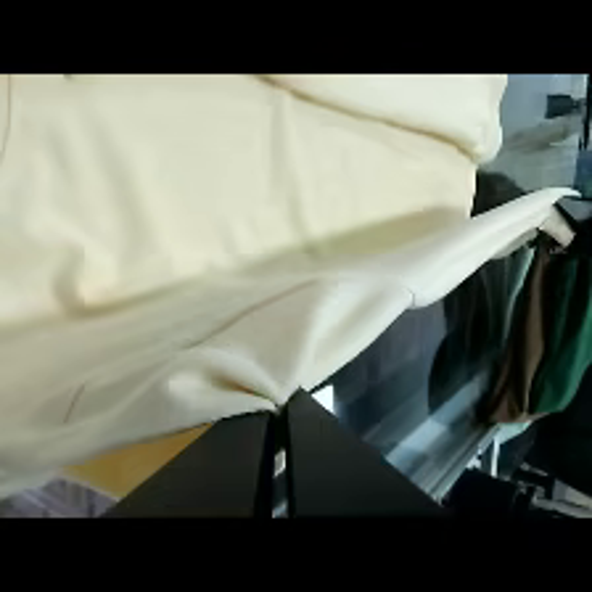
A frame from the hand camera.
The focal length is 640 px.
What's the range from the camera to the spot at 210,257? Round it. Tell me briefly.

40 centimetres.

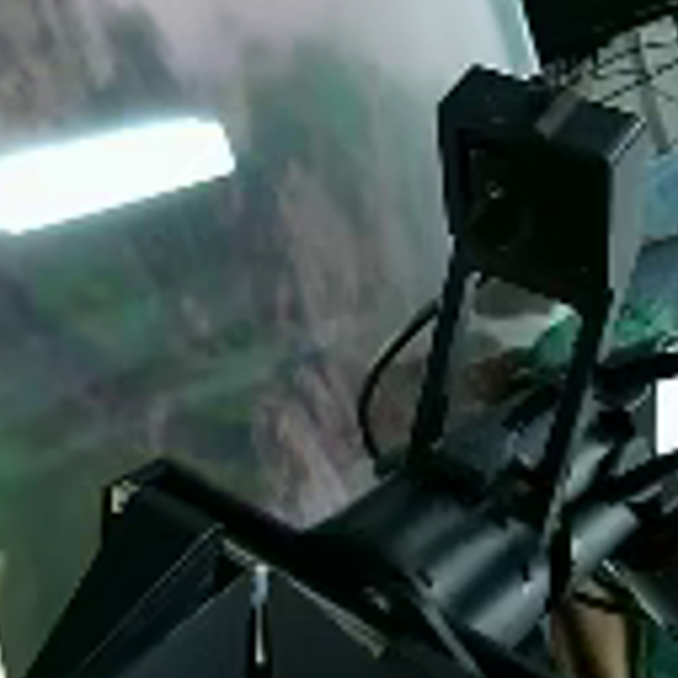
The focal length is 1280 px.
What's the range from the camera to the spot at 296,376? Round it. Tell me briefly.

78 centimetres.

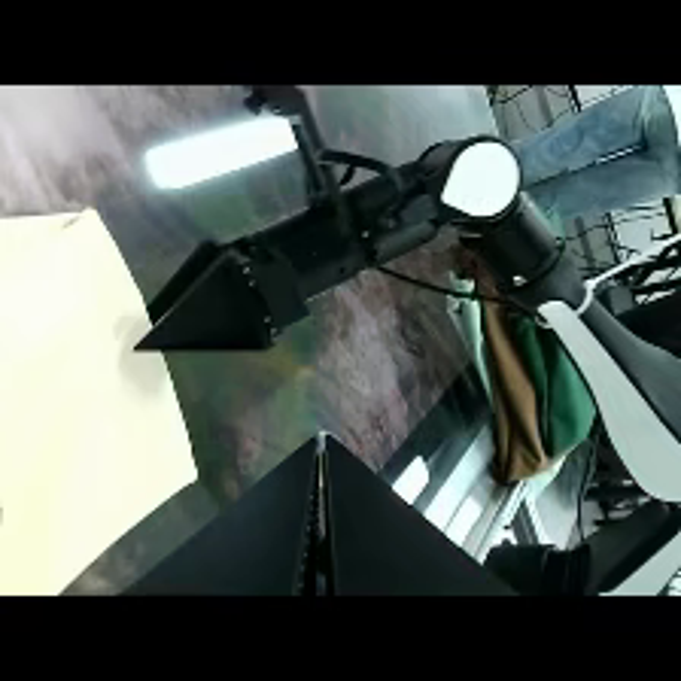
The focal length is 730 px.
What's the range from the camera to the spot at 414,132? Round it. Tell me briefly.

95 centimetres.

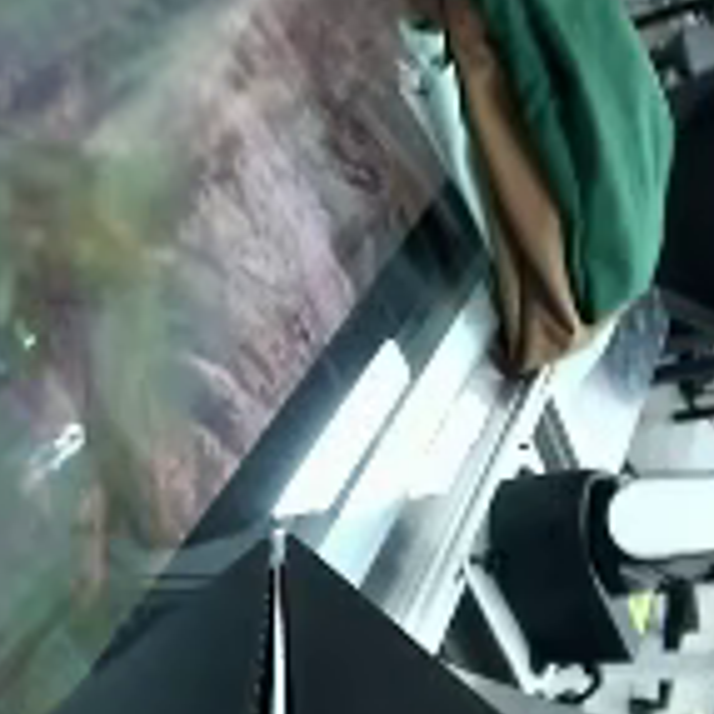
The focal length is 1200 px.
What's the range from the camera to the spot at 681,167? Round it. Tell me briefly.

175 centimetres.

